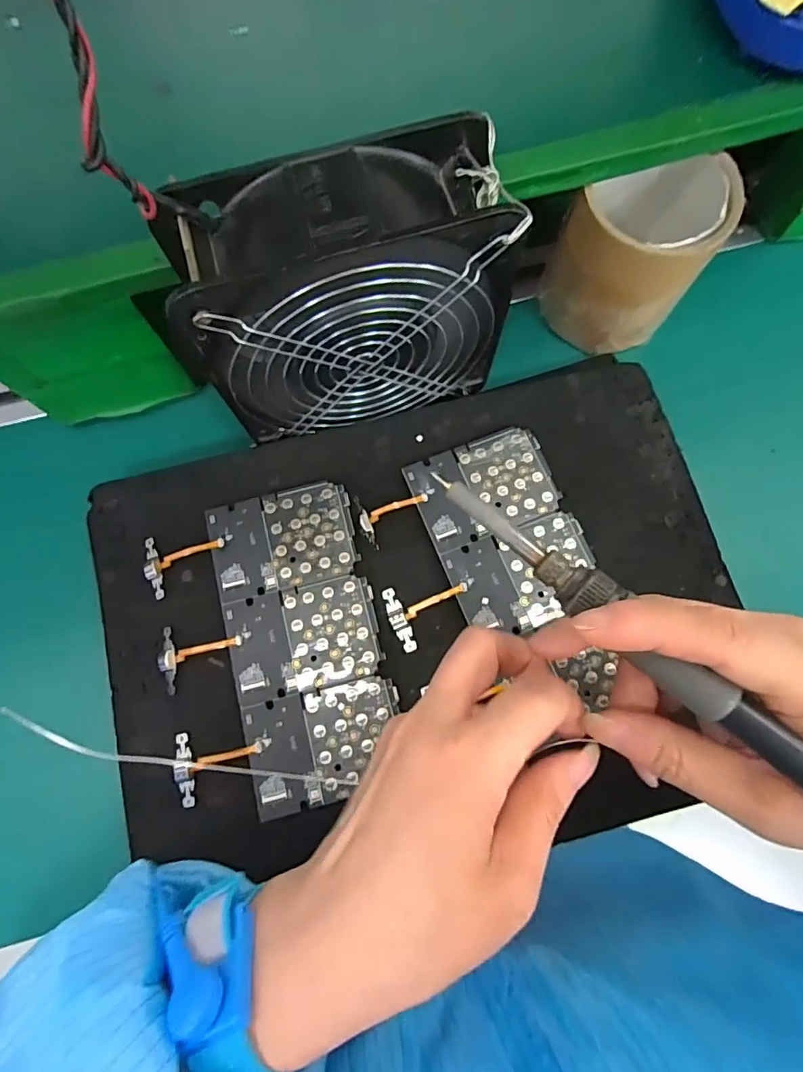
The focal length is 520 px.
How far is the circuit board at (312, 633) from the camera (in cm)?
27.9
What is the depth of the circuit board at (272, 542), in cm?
29.1
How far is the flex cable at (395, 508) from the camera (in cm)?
29.3
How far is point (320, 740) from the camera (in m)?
0.263
